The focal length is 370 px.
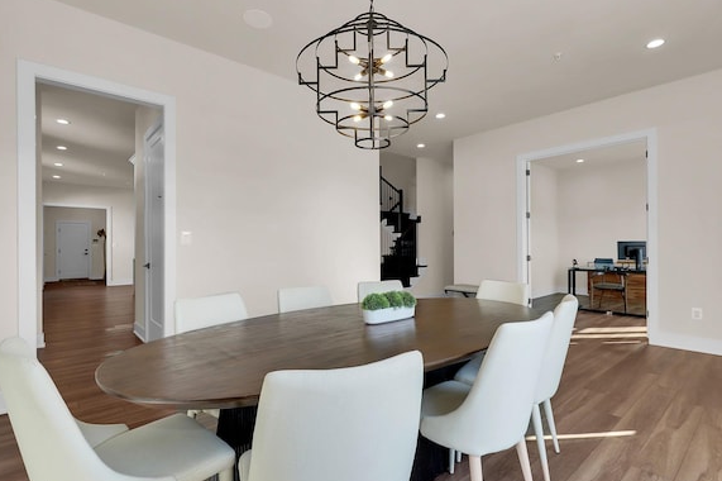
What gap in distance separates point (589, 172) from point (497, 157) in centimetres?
340

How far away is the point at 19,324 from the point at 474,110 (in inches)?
196

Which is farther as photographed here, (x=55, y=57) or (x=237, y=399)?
(x=55, y=57)

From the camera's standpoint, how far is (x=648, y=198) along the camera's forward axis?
422 centimetres

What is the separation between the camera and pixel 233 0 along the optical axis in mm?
2644

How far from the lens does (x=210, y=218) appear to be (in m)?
3.38

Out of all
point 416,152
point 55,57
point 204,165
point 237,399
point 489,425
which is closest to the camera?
point 237,399

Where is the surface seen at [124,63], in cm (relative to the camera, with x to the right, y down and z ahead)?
(-186, -139, 297)

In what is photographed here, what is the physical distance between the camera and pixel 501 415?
1.32 metres

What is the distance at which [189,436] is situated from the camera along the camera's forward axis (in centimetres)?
130

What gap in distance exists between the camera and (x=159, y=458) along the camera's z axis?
1.16 meters

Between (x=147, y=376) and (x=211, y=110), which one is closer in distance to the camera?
(x=147, y=376)

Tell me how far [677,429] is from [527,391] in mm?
1638

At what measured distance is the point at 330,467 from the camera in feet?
2.81

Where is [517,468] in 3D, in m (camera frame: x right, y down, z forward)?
(0.80, 1.16, 1.86)

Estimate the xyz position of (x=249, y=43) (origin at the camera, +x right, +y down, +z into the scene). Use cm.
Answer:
(-95, -169, 322)

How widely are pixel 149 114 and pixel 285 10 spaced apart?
2388 mm

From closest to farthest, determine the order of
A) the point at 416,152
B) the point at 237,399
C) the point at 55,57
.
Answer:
1. the point at 237,399
2. the point at 55,57
3. the point at 416,152

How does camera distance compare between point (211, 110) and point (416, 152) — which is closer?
point (211, 110)

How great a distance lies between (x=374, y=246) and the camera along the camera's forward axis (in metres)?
4.64

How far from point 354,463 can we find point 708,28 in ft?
13.7

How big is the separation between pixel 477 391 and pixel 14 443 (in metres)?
2.58

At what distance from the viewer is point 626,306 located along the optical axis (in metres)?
6.02
